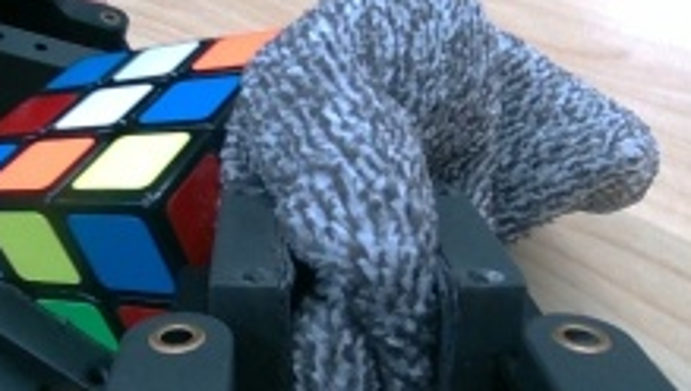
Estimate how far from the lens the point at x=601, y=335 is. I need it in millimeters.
Depth: 74 millimeters.
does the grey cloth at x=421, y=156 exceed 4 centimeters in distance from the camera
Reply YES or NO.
YES
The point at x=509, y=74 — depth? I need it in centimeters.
The depth is 16.2 centimeters.
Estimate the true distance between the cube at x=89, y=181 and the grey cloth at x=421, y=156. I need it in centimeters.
Roughly 4.9 centimeters.
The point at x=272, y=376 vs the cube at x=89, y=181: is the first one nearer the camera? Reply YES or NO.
YES
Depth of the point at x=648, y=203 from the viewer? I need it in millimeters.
Roughly 236 millimeters from the viewpoint.
